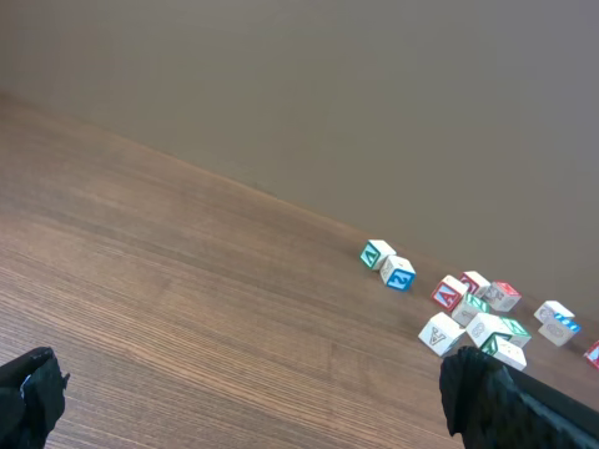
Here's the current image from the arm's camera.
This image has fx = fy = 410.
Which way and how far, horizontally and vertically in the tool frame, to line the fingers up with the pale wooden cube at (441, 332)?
The gripper should go 19.3 cm to the right and 21.5 cm down.
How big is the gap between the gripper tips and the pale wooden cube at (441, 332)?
Estimated at 38.9 cm.
